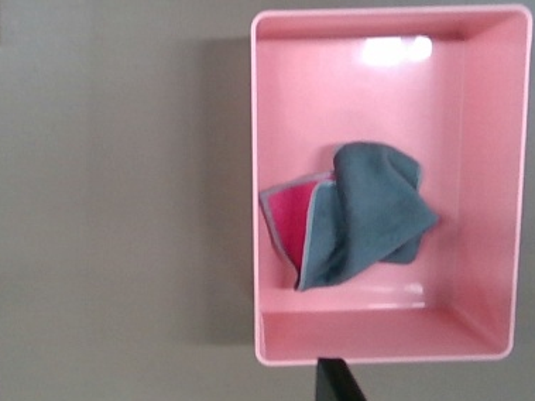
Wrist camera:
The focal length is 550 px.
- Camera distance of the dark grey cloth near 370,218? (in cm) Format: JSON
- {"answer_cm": 54.7}
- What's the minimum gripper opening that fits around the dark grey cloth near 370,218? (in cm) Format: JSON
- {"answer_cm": 11.9}
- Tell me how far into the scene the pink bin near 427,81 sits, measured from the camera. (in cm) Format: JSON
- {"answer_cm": 57.4}
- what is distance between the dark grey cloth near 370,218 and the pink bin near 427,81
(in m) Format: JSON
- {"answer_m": 0.160}
